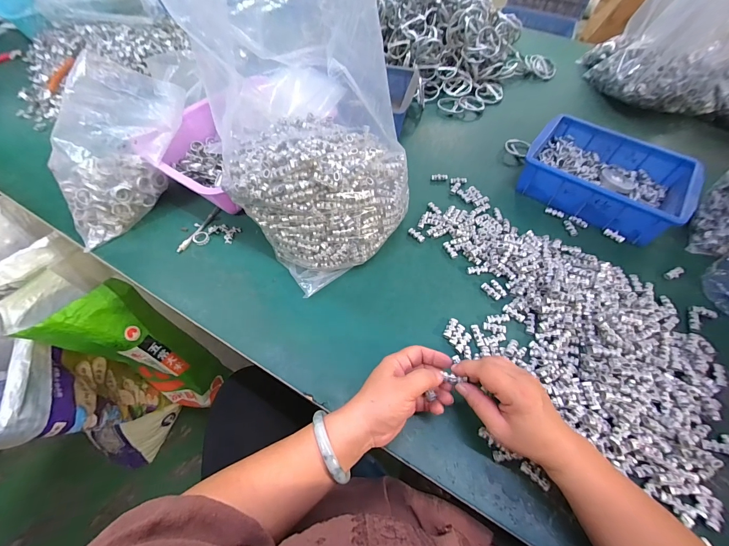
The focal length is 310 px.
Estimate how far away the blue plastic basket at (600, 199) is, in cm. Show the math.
Opposite edges: (526, 154), (694, 211)
Physical span ≈ 31.2 cm
Apparent span = √((694 - 526)² + (211 - 154)²) = 177 px
Distance from the camera = focal length × physical span / apparent span = 310 × 31.2 / 177 = 54.6 cm
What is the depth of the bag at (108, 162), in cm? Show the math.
Opposite edges: (137, 72), (86, 250)
Physical span ≈ 28.1 cm
Apparent span = √((137 - 86)² + (250 - 72)²) = 185 px
Distance from the camera = focal length × physical span / apparent span = 310 × 28.1 / 185 = 47.1 cm
